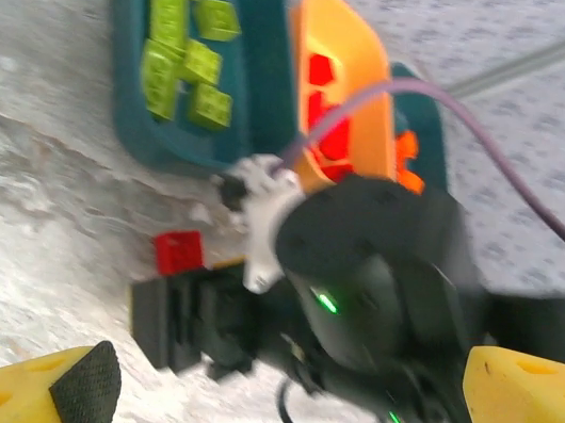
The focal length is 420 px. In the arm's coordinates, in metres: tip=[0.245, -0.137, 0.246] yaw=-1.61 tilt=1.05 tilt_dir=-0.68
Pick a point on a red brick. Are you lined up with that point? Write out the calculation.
Red brick: at (179, 251)
Going straight down, the gripper lands at: (7, 357)
Gap right in the image ≈ 0.098 m
Gap up in the image ≈ 0.077 m
Image right, in the arm's axes = (cos(yaw), sin(yaw)) = (cos(-1.61), sin(-1.61)) = (-0.039, -0.999)
Image up, in the arm's axes = (-sin(yaw), cos(yaw)) = (0.999, -0.039)
Move = gap right × image right + gap up × image up = 0.098 × (-0.039, -0.999) + 0.077 × (0.999, -0.039) = (0.073, -0.101) m
New position = tip + move = (0.245, -0.137) + (0.073, -0.101) = (0.318, -0.238) m
Distance to move = √(0.073² + (-0.101)²) = 0.125 m
Lined up (within 0.02 m)? 0.125 ≥ 0.02, so no
